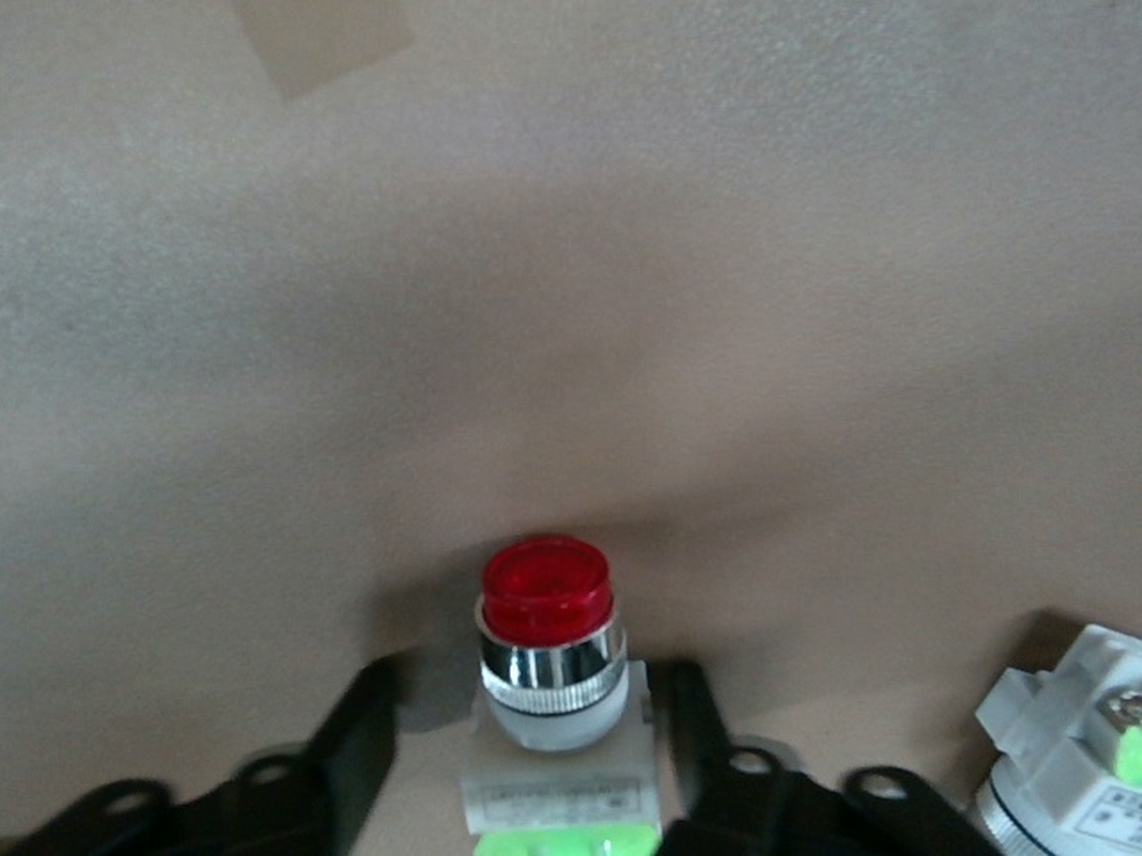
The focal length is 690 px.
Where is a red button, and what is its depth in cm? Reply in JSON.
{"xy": [548, 598], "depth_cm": 12.1}
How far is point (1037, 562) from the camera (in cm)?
14.2
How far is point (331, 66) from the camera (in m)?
0.109
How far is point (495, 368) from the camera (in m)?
0.127
